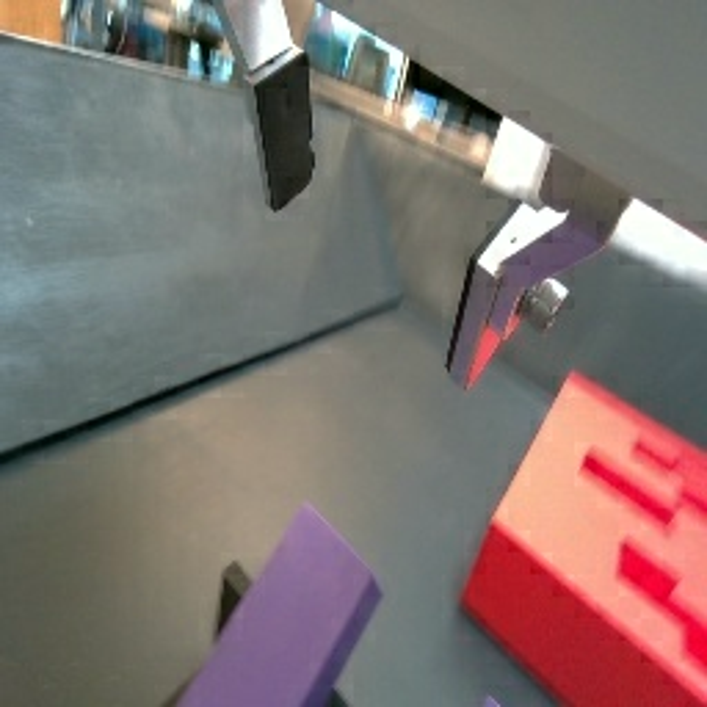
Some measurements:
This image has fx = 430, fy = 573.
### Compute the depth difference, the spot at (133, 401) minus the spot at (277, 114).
147 mm

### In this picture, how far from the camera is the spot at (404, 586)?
257 mm

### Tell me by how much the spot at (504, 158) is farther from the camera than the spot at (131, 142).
188 mm

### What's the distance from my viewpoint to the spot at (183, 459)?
278 mm

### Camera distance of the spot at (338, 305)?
478 mm

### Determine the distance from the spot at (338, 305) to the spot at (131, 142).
230 mm

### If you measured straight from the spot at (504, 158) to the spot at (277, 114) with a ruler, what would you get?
455 mm

